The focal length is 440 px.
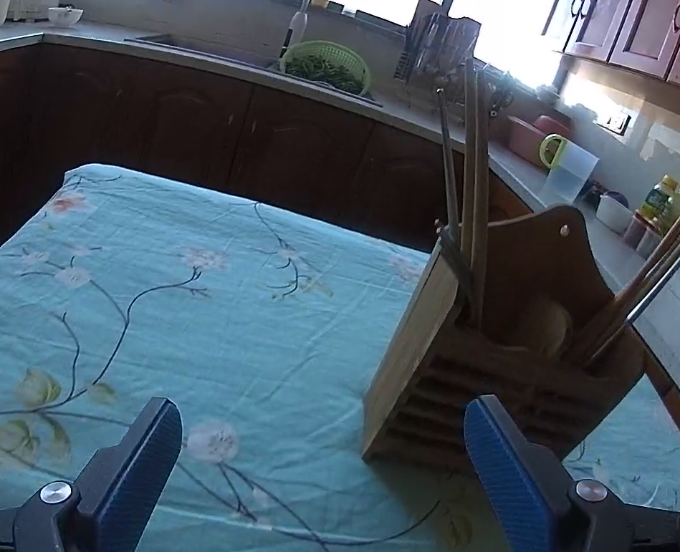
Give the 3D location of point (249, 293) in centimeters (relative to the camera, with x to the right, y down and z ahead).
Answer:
(-8.1, 1.5, 39.7)

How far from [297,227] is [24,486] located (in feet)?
1.32

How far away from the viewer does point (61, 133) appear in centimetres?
120.4

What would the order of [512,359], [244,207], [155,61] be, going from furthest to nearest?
[155,61]
[244,207]
[512,359]

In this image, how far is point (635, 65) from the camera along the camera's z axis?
110.5 cm

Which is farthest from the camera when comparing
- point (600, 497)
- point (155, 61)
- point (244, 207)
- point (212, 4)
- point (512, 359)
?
point (212, 4)

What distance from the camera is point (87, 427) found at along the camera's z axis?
230 millimetres

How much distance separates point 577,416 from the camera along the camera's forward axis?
263 mm

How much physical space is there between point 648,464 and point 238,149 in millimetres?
1288

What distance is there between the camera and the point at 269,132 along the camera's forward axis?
1.29 metres

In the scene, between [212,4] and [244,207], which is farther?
[212,4]

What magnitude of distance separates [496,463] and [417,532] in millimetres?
198

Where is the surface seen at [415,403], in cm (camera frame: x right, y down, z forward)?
(4.7, 7.8, 26.4)

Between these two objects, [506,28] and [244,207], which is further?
[506,28]

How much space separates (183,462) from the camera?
0.786 ft

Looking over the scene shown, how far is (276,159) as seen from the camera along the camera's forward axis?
4.391ft

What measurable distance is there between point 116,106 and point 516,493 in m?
1.45

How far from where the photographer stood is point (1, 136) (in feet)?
3.46

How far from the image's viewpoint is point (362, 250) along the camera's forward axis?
0.54 m

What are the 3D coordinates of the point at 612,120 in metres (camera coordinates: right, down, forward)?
(1.128, -0.641, 1.516)

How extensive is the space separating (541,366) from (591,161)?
4.166 feet

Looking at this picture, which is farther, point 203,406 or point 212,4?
point 212,4

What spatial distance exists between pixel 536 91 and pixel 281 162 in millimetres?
1314
